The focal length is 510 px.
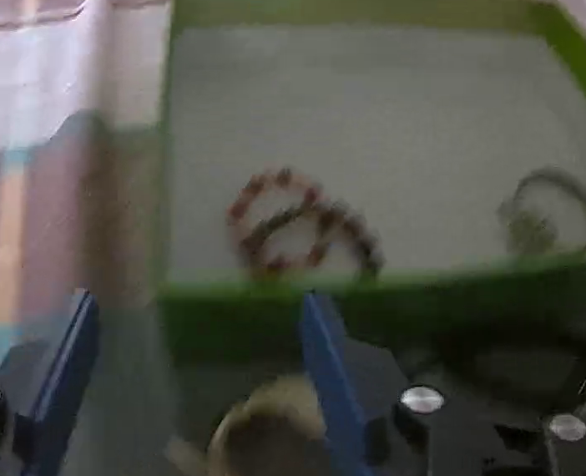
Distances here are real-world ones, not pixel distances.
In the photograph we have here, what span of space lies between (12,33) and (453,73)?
345 millimetres

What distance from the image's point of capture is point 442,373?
227 millimetres

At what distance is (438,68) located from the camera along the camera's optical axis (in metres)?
0.344

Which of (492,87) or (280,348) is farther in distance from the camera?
(492,87)

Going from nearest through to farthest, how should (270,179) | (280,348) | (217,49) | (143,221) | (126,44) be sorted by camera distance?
(280,348) < (143,221) < (270,179) < (217,49) < (126,44)

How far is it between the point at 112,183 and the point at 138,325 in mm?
85

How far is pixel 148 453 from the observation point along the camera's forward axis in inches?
7.50

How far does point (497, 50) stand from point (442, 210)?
14.7cm

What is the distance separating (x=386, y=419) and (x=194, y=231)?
0.625 feet

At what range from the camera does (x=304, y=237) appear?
0.846ft

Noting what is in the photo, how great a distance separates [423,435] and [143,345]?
0.552ft

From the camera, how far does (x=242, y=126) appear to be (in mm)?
299

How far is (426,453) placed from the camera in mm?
70

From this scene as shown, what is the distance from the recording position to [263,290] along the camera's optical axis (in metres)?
0.165

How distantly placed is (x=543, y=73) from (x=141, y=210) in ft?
0.994

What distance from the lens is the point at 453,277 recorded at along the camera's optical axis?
173 millimetres

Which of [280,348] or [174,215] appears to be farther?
[174,215]

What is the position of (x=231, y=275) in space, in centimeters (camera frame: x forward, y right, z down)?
(24.2, -2.9, 1.8)

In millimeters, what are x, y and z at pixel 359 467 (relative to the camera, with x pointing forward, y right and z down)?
(72, 11, 34)

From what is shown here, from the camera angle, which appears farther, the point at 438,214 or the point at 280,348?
the point at 438,214

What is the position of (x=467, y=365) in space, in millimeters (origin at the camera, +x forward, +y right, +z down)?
(227, 83, 60)

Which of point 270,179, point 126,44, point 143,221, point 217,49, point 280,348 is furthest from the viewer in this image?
point 126,44

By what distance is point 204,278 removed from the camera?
0.240 meters
